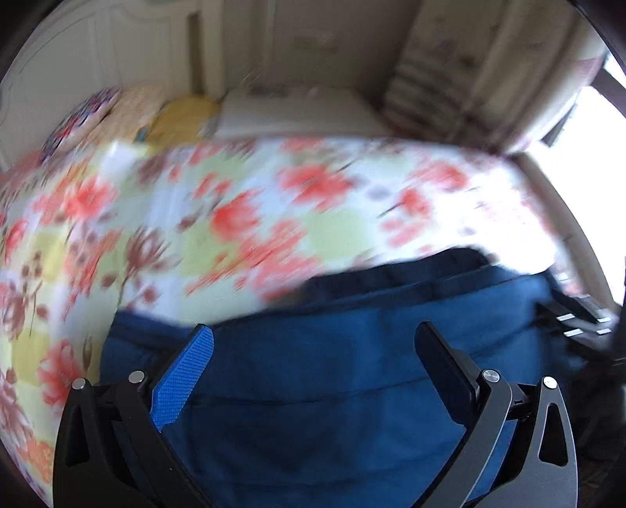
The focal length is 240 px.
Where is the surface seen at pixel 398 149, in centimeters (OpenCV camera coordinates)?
(12.5, -16.3, 32.1)

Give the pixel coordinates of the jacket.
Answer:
(333, 391)

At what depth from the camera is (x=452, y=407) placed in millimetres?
66

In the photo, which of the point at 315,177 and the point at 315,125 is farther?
the point at 315,125

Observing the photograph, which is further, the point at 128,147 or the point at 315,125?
the point at 315,125

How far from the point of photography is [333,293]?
169 mm

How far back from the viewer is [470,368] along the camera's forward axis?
0.069 m

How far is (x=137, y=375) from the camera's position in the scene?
60mm

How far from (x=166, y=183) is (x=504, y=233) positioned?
446 millimetres

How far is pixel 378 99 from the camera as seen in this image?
2.944 feet

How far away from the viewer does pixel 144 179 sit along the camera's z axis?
0.230 meters

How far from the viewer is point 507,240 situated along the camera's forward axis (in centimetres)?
26.1

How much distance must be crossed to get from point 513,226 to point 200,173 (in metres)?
0.446

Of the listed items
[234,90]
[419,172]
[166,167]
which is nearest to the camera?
[166,167]

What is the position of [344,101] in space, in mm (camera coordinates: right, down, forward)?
(107, -567, 735)

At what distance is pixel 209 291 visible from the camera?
176 mm

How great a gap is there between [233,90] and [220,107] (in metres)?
0.147

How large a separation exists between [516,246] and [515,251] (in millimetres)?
14
